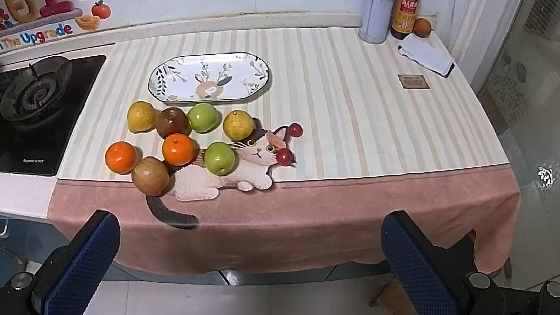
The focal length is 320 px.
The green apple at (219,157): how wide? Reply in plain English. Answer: In reality, the green apple at (219,157) is 6 cm wide.
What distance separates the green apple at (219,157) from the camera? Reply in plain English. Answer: The depth at the green apple at (219,157) is 55 cm.
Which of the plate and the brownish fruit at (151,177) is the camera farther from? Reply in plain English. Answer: Of the plate and the brownish fruit at (151,177), the one farther from the camera is the plate.
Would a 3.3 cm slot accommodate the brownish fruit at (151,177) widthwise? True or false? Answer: False.
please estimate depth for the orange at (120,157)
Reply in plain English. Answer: In this image, the depth of the orange at (120,157) is roughly 56 cm.
